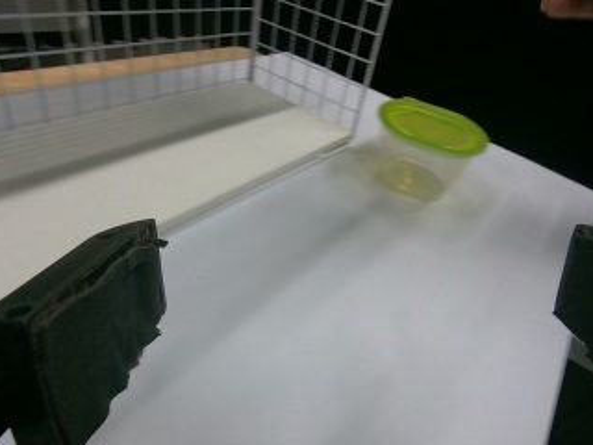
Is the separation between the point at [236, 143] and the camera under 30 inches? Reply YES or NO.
YES
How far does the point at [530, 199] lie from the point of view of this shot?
About 16.2 inches
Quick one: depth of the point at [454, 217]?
About 14.1 inches
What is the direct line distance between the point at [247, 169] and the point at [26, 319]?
About 11.3 inches
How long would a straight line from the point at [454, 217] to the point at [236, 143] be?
About 8.2 inches
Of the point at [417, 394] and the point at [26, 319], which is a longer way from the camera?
The point at [417, 394]
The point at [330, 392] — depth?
About 8.2 inches
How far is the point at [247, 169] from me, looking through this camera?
About 13.3 inches
